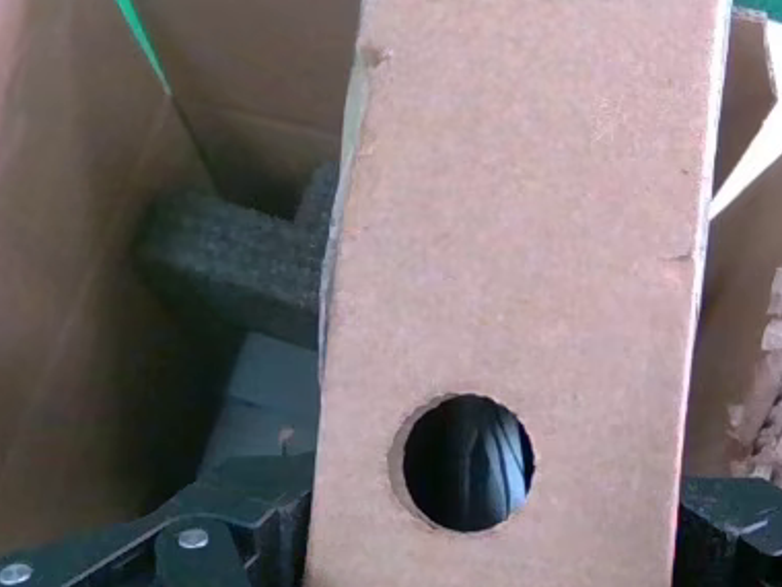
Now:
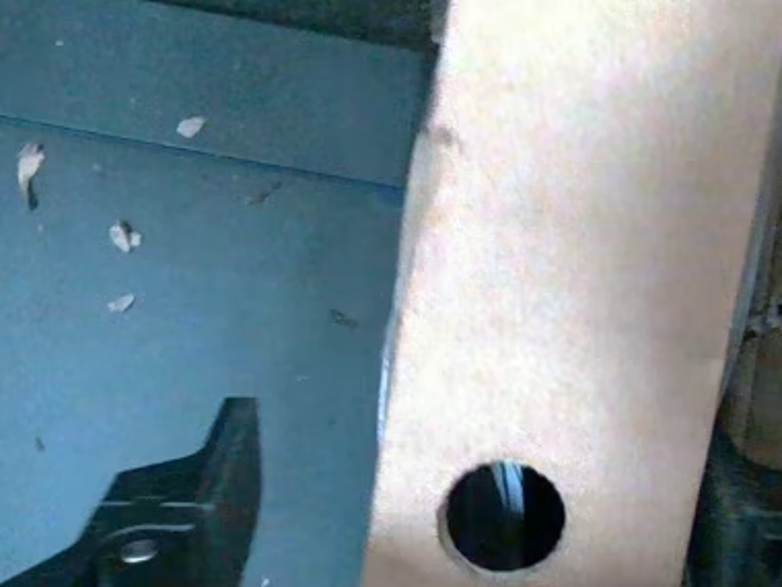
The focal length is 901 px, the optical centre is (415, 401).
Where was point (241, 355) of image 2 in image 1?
hidden
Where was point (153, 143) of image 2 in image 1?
hidden
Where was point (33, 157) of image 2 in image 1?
[290, 431]
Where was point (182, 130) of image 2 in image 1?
hidden
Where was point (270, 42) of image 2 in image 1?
hidden
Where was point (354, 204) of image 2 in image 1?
hidden
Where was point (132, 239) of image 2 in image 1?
hidden
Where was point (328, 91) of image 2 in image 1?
hidden
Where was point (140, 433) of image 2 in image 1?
hidden
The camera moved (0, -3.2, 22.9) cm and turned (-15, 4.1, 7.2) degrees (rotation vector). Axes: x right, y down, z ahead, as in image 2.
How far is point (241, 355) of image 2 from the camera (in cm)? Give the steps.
Same point in image 1: hidden, so can't triangulate
Depth by eye ≈ 27.0 cm
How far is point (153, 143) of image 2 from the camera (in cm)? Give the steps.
Same point in image 1: hidden, so can't triangulate
Depth by eye ≈ 25.5 cm
